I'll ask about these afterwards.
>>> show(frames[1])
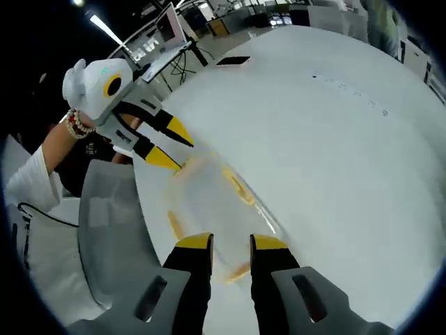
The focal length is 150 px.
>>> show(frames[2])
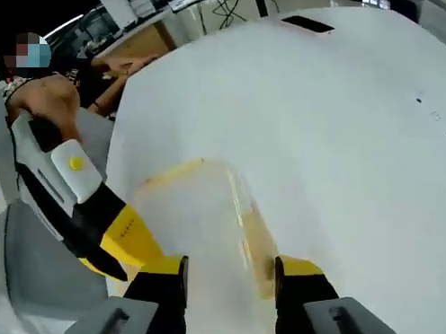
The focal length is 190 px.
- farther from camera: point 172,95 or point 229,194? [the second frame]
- point 172,95
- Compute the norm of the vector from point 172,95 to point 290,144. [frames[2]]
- about 26.3 cm
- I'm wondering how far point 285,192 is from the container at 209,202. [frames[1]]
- about 13.6 cm
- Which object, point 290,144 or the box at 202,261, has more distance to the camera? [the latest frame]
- point 290,144
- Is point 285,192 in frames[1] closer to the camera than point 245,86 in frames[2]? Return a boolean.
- true
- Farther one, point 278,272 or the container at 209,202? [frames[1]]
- the container at 209,202
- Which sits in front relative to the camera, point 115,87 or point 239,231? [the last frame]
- point 239,231
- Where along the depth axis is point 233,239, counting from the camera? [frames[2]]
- about 19.4 cm
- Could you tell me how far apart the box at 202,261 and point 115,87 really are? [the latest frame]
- about 83.0 cm
